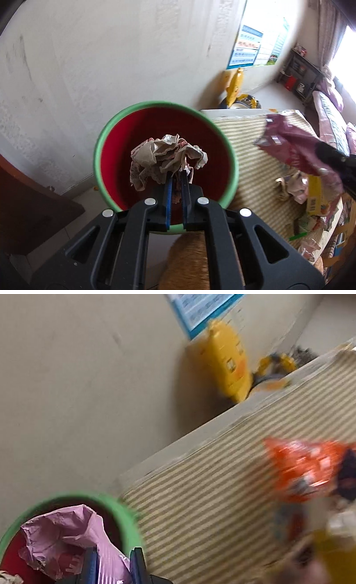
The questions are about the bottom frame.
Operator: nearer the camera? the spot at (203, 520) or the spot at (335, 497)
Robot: The spot at (335, 497).
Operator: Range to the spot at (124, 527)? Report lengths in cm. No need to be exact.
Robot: 28 cm.
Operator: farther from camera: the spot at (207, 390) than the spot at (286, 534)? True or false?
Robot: True.
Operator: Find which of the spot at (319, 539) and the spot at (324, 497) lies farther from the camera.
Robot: The spot at (324, 497).
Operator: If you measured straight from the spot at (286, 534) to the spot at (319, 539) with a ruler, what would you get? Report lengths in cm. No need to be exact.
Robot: 4 cm.
